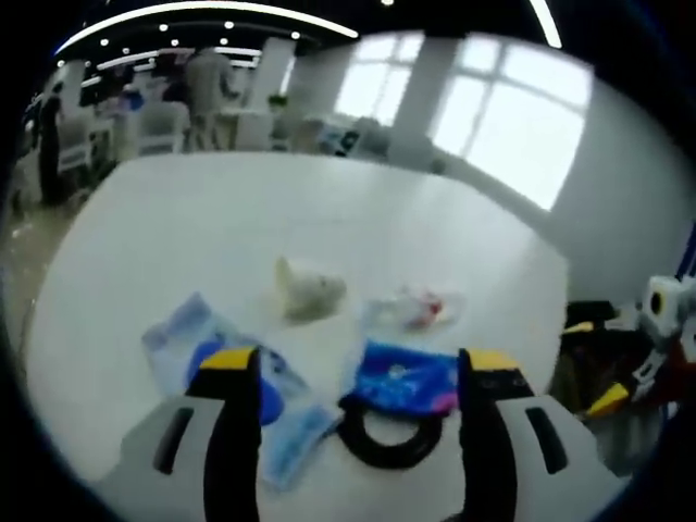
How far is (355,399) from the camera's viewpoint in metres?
0.197

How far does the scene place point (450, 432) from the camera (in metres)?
0.195

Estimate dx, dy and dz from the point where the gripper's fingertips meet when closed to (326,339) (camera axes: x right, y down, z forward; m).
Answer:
(-0.034, 0.051, 0.144)

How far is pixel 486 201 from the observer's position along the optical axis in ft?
4.901

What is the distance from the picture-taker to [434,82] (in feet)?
7.229

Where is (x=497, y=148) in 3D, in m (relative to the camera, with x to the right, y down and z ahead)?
(1.461, -1.125, 1.896)

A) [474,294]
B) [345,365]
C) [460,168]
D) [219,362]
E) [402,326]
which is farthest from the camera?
[460,168]

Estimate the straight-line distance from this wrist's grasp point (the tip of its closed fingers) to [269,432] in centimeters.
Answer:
13.3

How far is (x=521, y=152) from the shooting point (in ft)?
5.606

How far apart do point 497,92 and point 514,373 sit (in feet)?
9.292

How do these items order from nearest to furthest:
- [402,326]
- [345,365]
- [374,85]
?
[345,365], [402,326], [374,85]

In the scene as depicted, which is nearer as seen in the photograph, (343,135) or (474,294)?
(474,294)

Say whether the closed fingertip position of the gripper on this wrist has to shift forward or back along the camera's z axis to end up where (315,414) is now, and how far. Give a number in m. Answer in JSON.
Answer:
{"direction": "forward", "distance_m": 0.053}

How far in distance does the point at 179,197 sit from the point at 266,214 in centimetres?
23.3

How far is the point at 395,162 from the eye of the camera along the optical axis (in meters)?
1.384

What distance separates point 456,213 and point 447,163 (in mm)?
1846

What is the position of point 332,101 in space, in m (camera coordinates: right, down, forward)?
(-0.484, -3.007, 3.760)

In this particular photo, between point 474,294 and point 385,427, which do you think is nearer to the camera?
point 385,427

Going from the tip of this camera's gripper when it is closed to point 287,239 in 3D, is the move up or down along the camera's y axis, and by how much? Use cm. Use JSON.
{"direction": "up", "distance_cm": 8.1}

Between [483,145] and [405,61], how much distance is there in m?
1.847

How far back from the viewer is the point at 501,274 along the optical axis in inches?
22.47

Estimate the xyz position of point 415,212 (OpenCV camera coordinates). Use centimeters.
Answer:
(19.5, -14.6, 74.3)

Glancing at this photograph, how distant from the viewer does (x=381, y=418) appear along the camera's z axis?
7.86 inches

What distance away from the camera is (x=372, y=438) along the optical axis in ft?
0.582

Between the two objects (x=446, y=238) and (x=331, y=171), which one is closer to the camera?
(x=446, y=238)

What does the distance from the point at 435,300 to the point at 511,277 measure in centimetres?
44.1

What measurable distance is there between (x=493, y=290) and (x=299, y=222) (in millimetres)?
471
